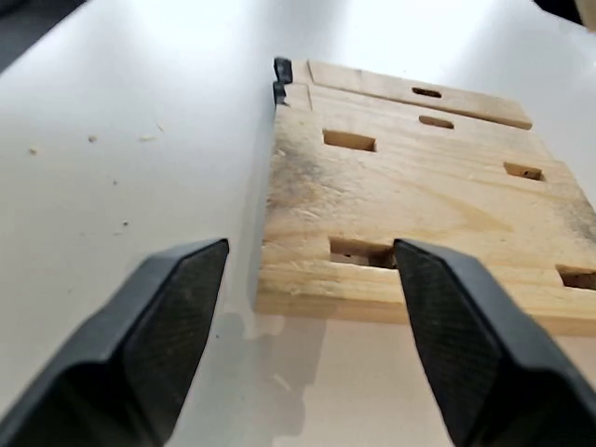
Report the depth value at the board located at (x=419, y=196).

16.0 cm

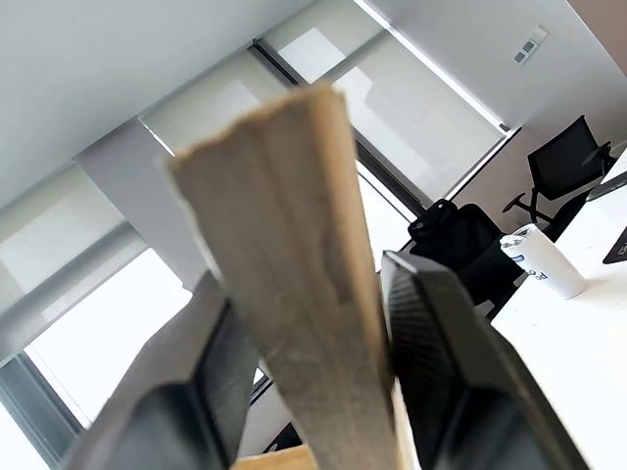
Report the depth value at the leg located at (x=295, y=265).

6.2 cm

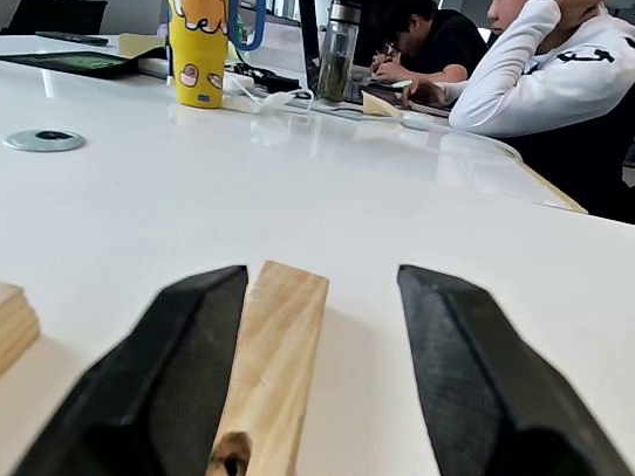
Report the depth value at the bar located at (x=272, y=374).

12.1 cm

